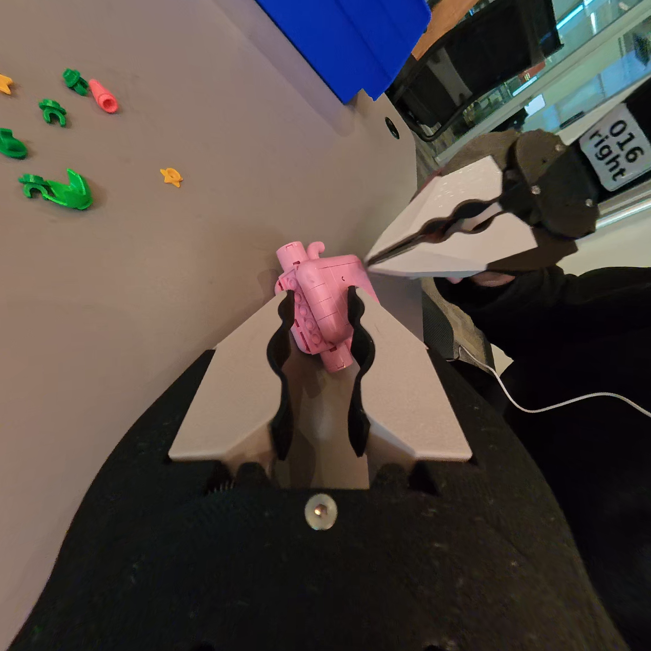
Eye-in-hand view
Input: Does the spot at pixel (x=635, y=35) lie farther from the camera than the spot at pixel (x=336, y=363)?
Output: Yep.
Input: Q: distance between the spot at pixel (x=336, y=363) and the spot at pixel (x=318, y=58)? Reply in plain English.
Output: That's roughly 31.7 cm.
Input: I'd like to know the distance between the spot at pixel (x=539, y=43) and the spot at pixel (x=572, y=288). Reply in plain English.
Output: Approximately 160.7 cm.
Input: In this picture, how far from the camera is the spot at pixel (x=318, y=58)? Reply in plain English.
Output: The depth is 27.5 cm.
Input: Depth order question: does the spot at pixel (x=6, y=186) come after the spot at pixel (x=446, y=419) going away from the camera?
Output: Yep.
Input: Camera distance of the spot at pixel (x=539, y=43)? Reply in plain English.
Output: 119.8 cm or so.
